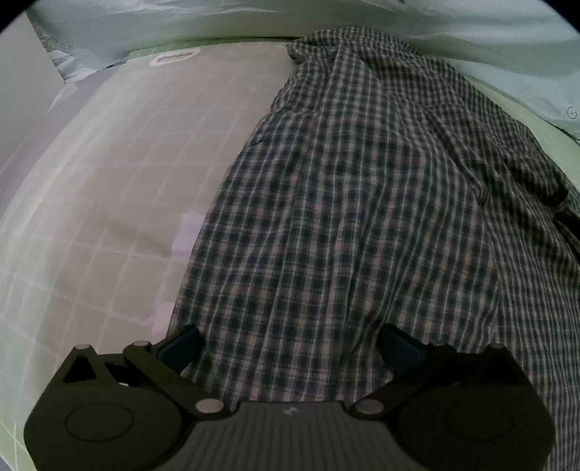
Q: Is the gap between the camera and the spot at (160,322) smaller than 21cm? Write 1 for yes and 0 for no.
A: 1
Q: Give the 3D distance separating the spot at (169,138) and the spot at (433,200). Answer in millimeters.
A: It's about 241mm.
